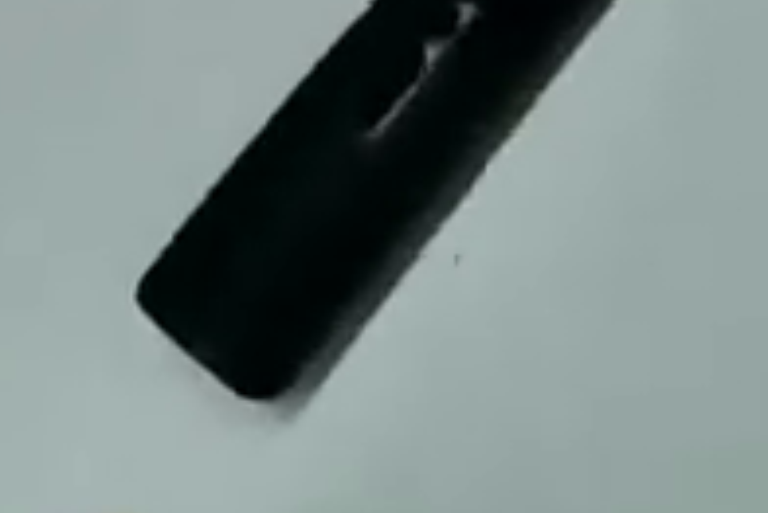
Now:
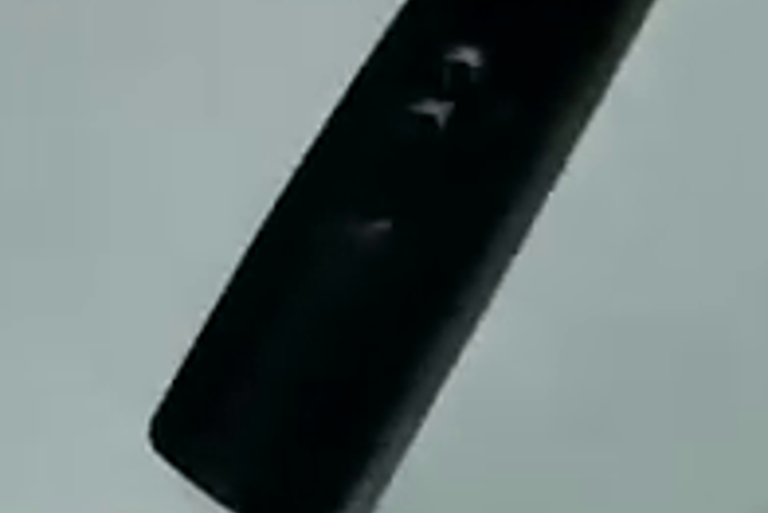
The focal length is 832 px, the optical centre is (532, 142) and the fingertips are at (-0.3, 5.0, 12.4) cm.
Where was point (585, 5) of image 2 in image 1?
out of view
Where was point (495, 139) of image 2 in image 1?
[471, 84]
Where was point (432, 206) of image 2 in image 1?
[419, 126]
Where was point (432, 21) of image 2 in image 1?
out of view
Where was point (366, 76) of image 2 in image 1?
[366, 21]
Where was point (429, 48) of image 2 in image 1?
[429, 1]
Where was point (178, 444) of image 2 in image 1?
[165, 302]
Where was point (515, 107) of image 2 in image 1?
[490, 61]
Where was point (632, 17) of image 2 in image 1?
[601, 1]
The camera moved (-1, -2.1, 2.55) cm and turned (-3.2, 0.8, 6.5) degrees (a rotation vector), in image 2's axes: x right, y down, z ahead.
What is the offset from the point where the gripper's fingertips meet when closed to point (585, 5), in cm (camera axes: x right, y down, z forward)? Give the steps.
Match in image 1: out of view, so can't triangulate
Estimated depth ~ 16.1 cm
Right of the camera = (x - centre x) * depth / focal length = (585 - 532) * 16.1 / 832 = 1.0 cm
Down from the camera = (y - centre y) * depth / focal length = (5 - 142) * 16.1 / 832 = -2.7 cm
Offset = (right, down, depth) - fingertips = (1.0, -2.7, 16.1) - (-0.3, 5.0, 12.4) = (1.3, -7.7, 3.7) cm
If I closed now, would that point be between the fingertips? no
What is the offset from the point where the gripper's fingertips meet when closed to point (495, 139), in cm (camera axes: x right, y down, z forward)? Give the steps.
Match in image 1: (471, 84)
Lens distortion: small
With the camera's turn undone = (471, 84) rotated by (3.2, -0.8, -6.5) degrees = (450, 45)
Shift in y = 45 - 139 = -94 px
Pixels from centre = 45 - 142 = -97 px
Depth = (focal length * move down - pixels from centre * move ahead) / shift = (832 * (-2.1) - (-97) * 2.55) / (-94) = (-1747.2 - (-247.35)) / (-94) = -1499.85 / (-94) = 16.0 cm
Right of the camera = (x - centre x) * depth / focal length = (495 - 532) * 16.0 / 832 = -0.7 cm
Down from the camera = (y - centre y) * depth / focal length = (139 - 142) * 16.0 / 832 = -0.1 cm
Offset = (right, down, depth) - fingertips = (-0.7, -0.1, 16.0) - (-0.3, 5.0, 12.4) = (-0.4, -5.1, 3.6) cm
If I closed now, would that point be between the fingertips? no
